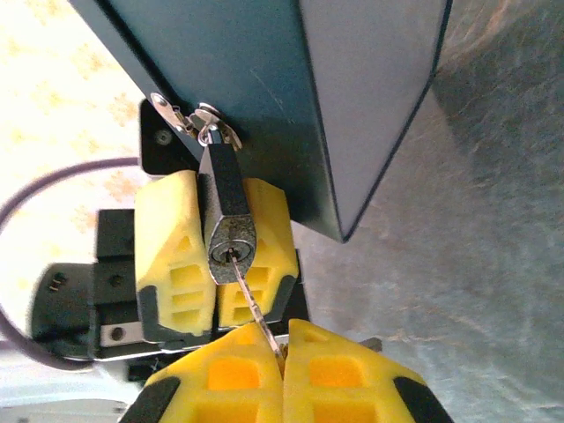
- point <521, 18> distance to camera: 15.2 cm
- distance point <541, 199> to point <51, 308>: 27.3 cm
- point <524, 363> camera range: 13.6 cm
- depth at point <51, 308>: 21.8 cm
